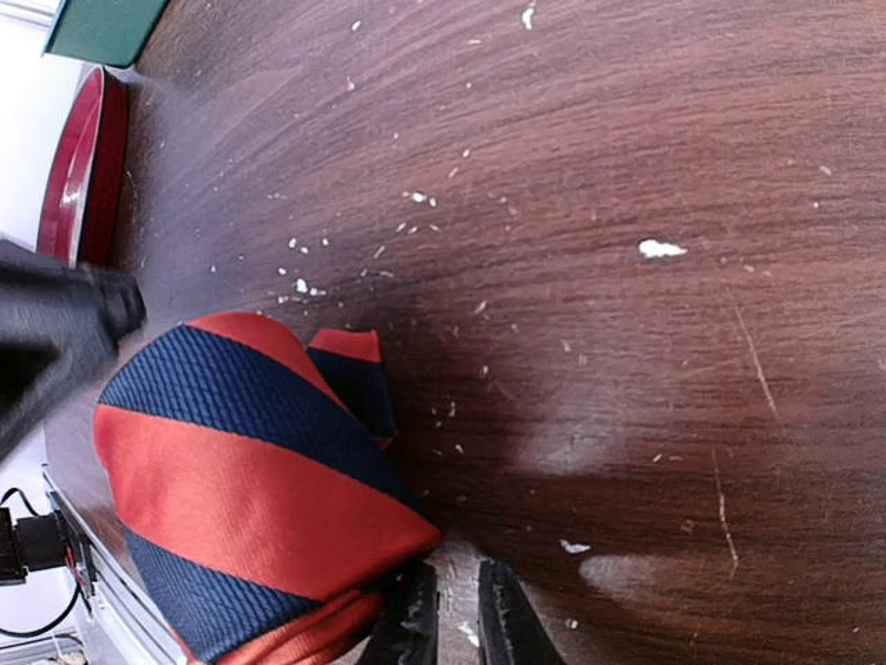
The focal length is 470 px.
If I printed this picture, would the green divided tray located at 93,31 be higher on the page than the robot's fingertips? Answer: yes
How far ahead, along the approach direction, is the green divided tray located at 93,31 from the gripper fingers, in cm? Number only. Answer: 24.4
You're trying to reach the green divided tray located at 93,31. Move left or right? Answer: left
